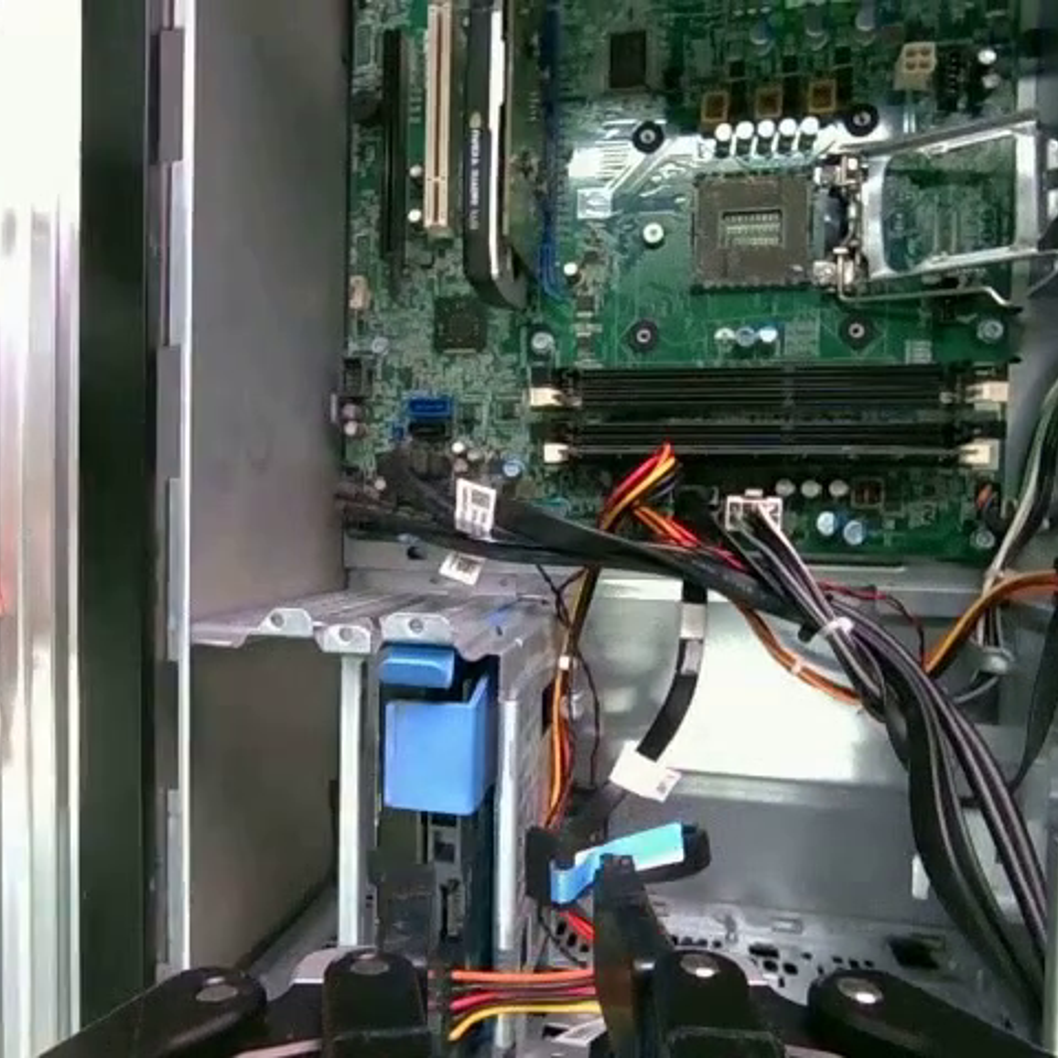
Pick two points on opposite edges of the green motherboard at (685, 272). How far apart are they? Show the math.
Physical size ≈ 23.8 cm
Edge pixels: (352, 260), (1013, 284)
Apparent size = √((1013 - 352)² + (284 - 260)²) = 661 px
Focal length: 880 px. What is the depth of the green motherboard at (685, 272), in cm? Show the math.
Distance from the camera = focal length × physical size / apparent size = 880 × 23.8 / 661 = 31.7 cm
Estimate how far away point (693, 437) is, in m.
0.32
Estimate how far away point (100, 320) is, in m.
0.21
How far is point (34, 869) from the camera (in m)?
0.43
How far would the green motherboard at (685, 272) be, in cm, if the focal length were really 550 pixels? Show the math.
Distance from the camera = focal length × physical size / apparent size = 550 × 23.8 / 661 = 19.8 cm
